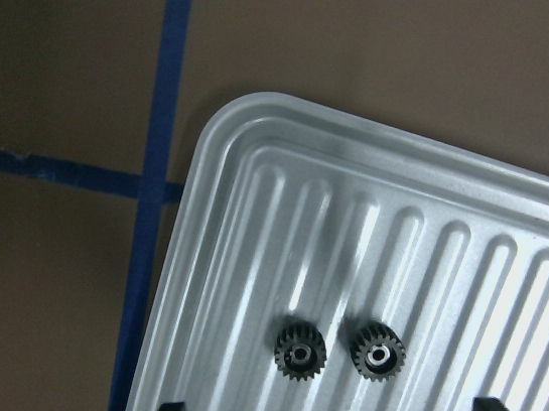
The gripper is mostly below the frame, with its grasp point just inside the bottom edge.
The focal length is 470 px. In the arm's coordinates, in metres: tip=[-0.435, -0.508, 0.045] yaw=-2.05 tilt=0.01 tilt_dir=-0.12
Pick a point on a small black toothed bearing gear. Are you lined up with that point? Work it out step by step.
Small black toothed bearing gear: pixel (300, 350)
Where the gripper would land: (321, 375)
Gap right in the image ~ -0.008 m
Gap up in the image ~ 0.009 m
Image right, in the arm's axes = (cos(yaw), sin(yaw)) = (cos(-2.05), sin(-2.05)) = (-0.461, -0.887)
Image up, in the arm's axes = (-sin(yaw), cos(yaw)) = (0.887, -0.461)
Move = gap right * image right + gap up * image up = -0.008 * (-0.461, -0.887) + 0.009 * (0.887, -0.461) = (0.012, 0.003) m
New position = tip + move = (-0.435, -0.508) + (0.012, 0.003) = (-0.423, -0.505) m
Distance to move = sqrt(0.012**2 + 0.003**2) = 0.012 m
Lined up (within 0.02 m)? 0.012 < 0.02, so yes
